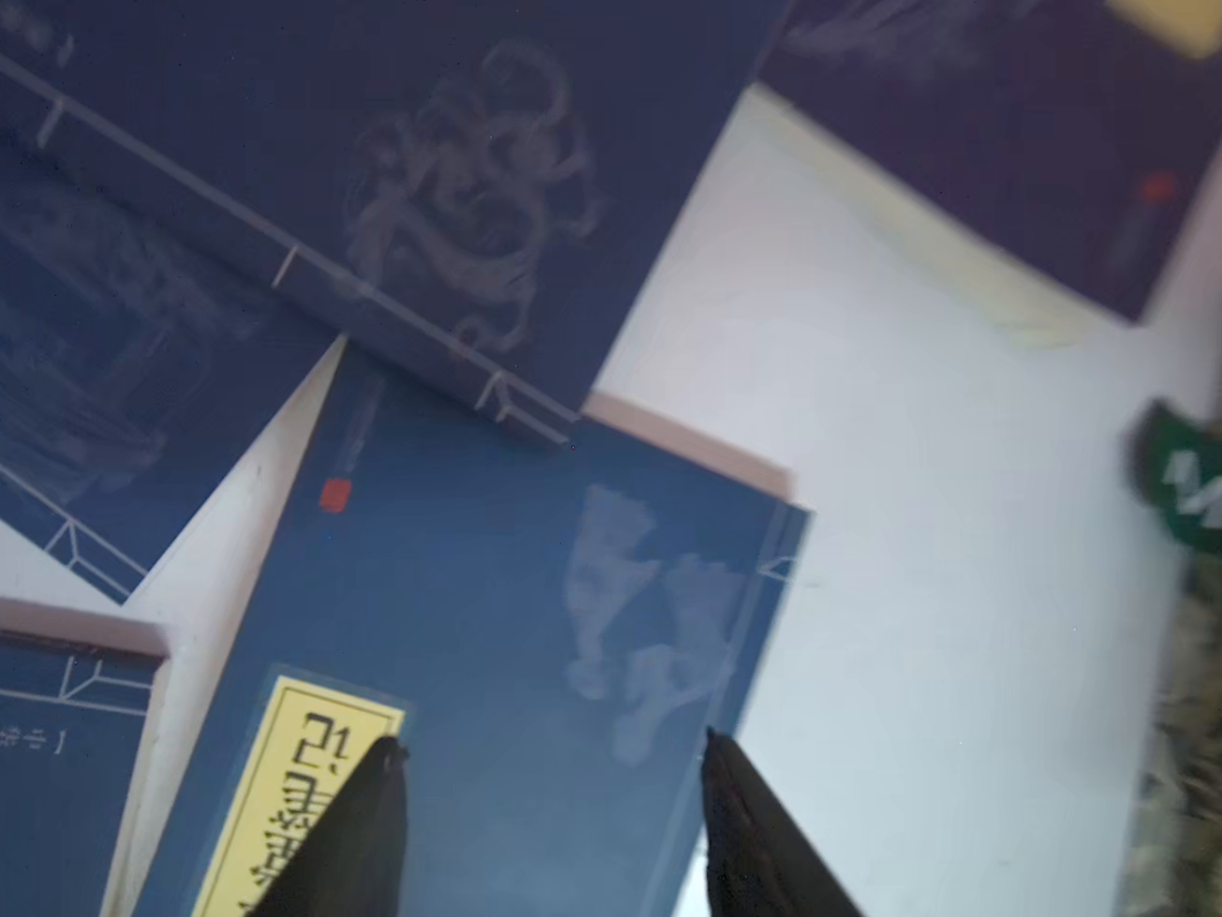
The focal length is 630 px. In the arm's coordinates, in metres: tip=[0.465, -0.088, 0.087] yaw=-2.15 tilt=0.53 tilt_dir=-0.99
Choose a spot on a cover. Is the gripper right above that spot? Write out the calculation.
Cover: pixel (510, 601)
Going straight down, the gripper lands at: (489, 639)
Gap right in the image ≈ 0.005 m
Gap up in the image ≈ 0.008 m
Image right, in the arm's axes = (cos(yaw), sin(yaw)) = (cos(-2.15), sin(-2.15)) = (-0.547, -0.837)
Image up, in the arm's axes = (-sin(yaw), cos(yaw)) = (0.837, -0.547)
Move = gap right · image right + gap up · image up = 0.005 · (-0.547, -0.837) + 0.008 · (0.837, -0.547) = (0.004, -0.009) m
Target = tip + move = (0.465, -0.088) + (0.004, -0.009) = (0.469, -0.097) m
Distance to move = √(0.004² + (-0.009)²) = 0.010 m
Lined up (within 0.02 m)? 0.010 < 0.02, so yes
